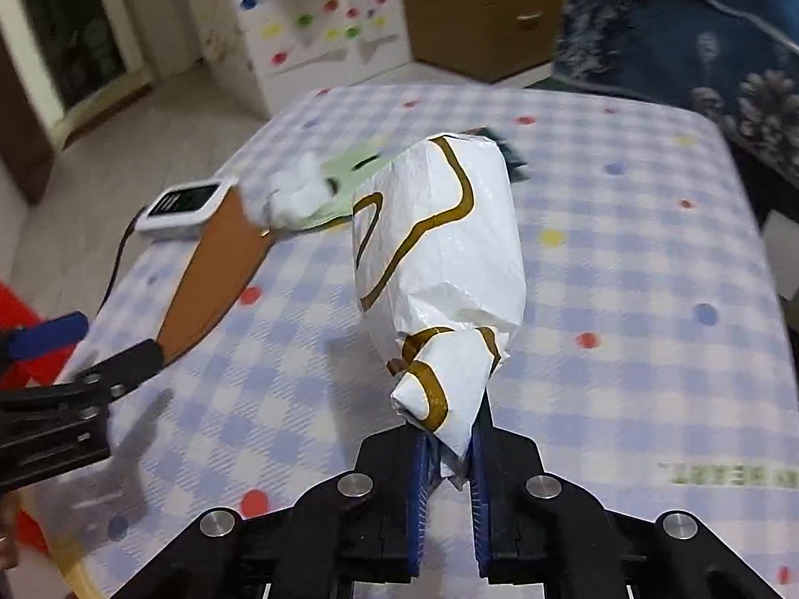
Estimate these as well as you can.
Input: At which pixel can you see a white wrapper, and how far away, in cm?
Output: (443, 248), 12.4 cm
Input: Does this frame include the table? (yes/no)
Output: Yes.
